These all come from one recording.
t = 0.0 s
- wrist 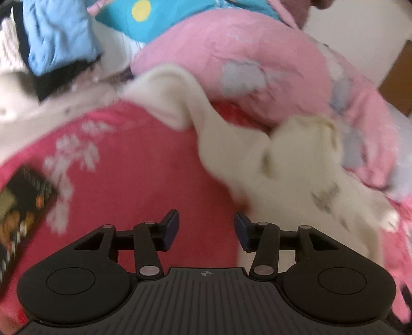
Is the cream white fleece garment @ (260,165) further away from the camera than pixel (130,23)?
no
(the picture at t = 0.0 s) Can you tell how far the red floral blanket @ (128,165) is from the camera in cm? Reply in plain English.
The range from the camera to the red floral blanket @ (128,165) is 22.2 cm.
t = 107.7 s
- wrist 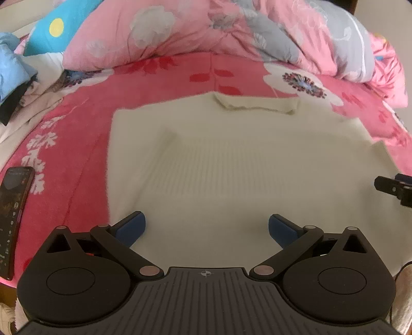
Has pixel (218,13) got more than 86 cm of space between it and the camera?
no
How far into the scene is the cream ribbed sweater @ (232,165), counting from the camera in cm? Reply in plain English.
The depth of the cream ribbed sweater @ (232,165) is 19.2 cm.
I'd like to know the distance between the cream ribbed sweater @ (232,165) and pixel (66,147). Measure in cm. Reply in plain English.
The distance of the cream ribbed sweater @ (232,165) from pixel (66,147) is about 23.0 cm.
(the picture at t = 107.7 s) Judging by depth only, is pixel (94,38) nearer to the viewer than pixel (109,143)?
no
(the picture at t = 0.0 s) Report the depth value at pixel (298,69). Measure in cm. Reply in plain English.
Along the camera's viewing axis, pixel (298,69) is 29.4 cm out.
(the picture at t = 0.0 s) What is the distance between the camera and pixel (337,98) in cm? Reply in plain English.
The camera is separated from pixel (337,98) by 38.6 cm.
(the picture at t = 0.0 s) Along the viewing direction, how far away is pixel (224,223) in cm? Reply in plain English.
The z-distance from the camera to pixel (224,223) is 22.0 cm.
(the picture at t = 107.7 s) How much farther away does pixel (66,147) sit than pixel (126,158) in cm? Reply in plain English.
Measured from the camera, pixel (66,147) sits behind pixel (126,158) by 3.2 cm.
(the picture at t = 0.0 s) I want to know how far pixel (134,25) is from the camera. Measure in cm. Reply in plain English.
The distance from the camera to pixel (134,25) comes out to 32.0 cm.
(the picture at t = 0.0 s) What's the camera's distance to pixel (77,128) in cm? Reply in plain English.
Pixel (77,128) appears at a camera distance of 22.2 cm.
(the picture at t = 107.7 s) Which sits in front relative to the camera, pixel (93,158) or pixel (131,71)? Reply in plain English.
In the comparison between pixel (93,158) and pixel (131,71), the closer to the camera is pixel (93,158).
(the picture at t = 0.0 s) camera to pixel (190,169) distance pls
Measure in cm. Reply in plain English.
As far as I can tell, pixel (190,169) is 25.5 cm from the camera.
